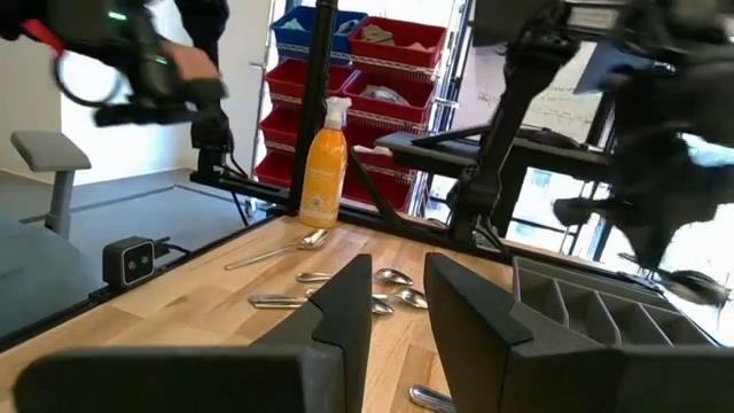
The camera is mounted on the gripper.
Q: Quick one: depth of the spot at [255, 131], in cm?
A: 271.2
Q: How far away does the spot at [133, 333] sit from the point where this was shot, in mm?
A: 351
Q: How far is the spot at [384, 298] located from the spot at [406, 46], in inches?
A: 87.9
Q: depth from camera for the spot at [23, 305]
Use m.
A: 0.353
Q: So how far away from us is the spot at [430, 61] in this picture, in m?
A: 2.321
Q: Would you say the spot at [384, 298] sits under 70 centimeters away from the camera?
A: yes
